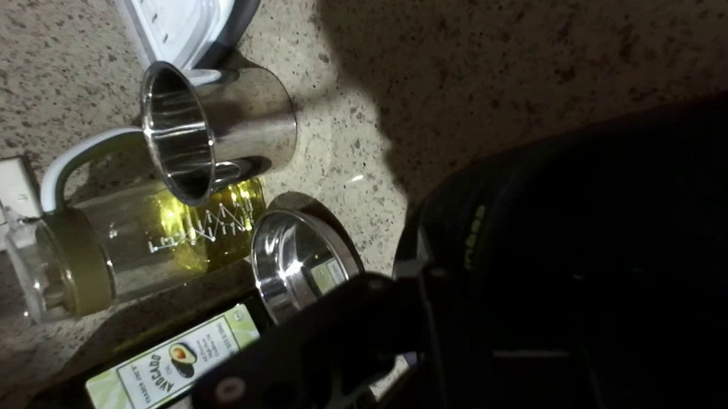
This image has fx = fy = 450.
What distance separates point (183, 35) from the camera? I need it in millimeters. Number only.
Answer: 409
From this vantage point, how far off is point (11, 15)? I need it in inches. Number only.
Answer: 16.2
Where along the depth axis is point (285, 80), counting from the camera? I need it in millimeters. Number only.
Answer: 351
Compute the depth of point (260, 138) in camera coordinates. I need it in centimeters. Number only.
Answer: 33.0
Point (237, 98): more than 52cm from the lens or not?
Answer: no
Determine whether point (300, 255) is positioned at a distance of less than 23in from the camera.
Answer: yes
